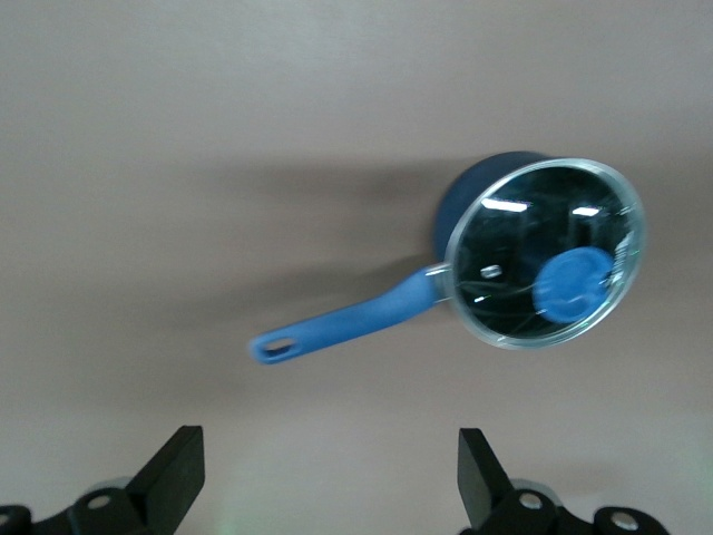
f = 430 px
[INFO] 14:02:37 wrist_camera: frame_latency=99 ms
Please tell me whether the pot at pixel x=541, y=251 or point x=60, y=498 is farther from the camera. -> point x=60, y=498
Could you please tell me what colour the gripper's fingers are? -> The gripper's fingers are black.
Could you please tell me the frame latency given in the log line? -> The frame latency in the log line is 99 ms.
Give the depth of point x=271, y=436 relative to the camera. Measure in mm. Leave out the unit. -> 515
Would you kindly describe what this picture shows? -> A blue saucepan with a clear lid sits on a plain pale surface, with two dark gripper fingers at the bottom edge of the view.
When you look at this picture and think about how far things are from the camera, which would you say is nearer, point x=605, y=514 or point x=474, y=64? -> point x=605, y=514
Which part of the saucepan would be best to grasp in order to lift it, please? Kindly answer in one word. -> Handle
